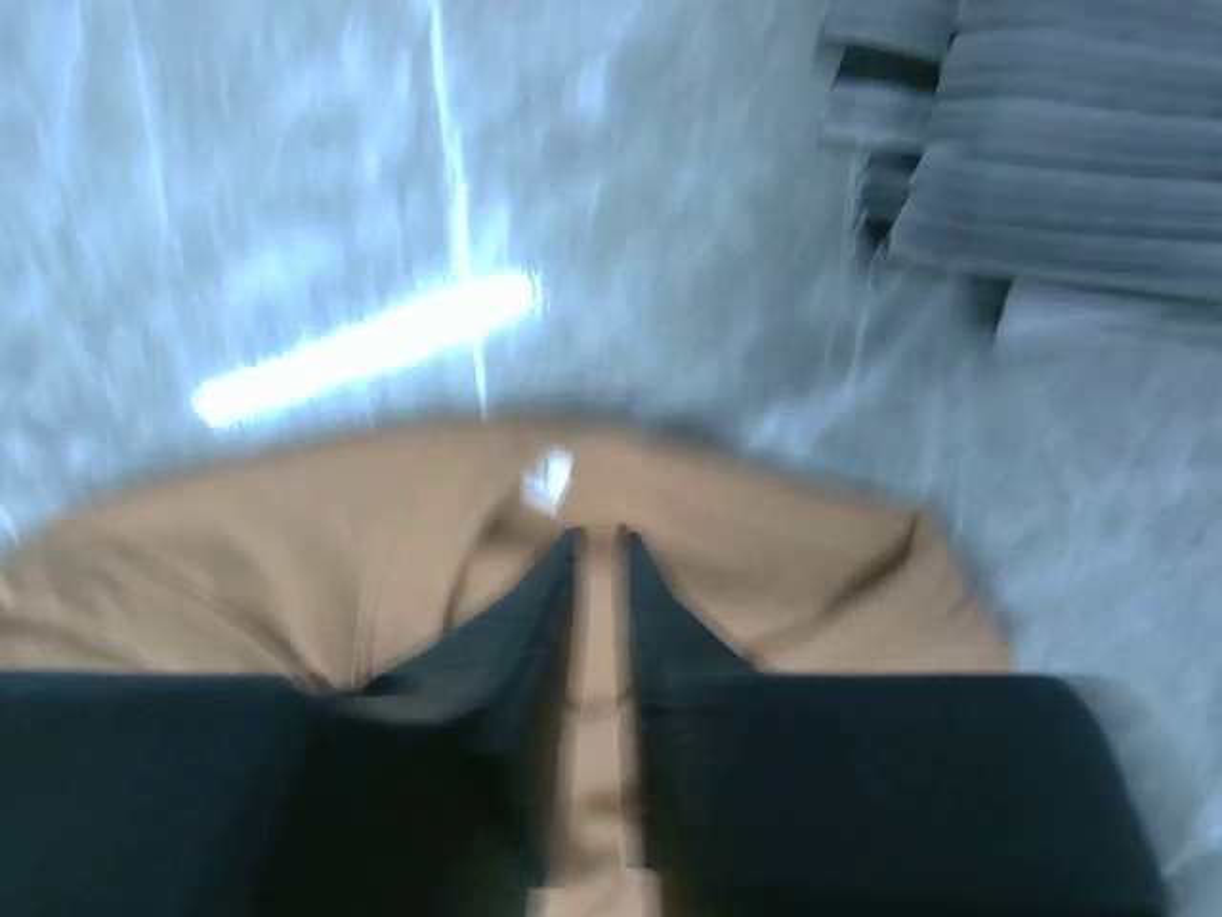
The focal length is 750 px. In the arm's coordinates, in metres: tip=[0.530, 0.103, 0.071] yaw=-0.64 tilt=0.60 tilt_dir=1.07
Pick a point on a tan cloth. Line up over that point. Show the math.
Tan cloth: pixel (316, 564)
Going straight down, the gripper lands at: (626, 474)
Gap right in the image: about -0.089 m
Gap up in the image: about -0.029 m
Image right, in the arm's axes = (cos(yaw), sin(yaw)) = (cos(-0.64), sin(-0.64)) = (0.802, -0.597)
Image up, in the arm's axes = (-sin(yaw), cos(yaw)) = (0.597, 0.802)
Move = gap right * image right + gap up * image up = -0.089 * (0.802, -0.597) + (-0.029) * (0.597, 0.802) = (-0.089, 0.030) m
Target = tip + move = (0.530, 0.103) + (-0.089, 0.030) = (0.441, 0.133) m
Length of the move = sqrt((-0.089)^2 + 0.030^2) = 0.094 m
Already lined up (within 0.02 m)? 0.094 >= 0.02, so no
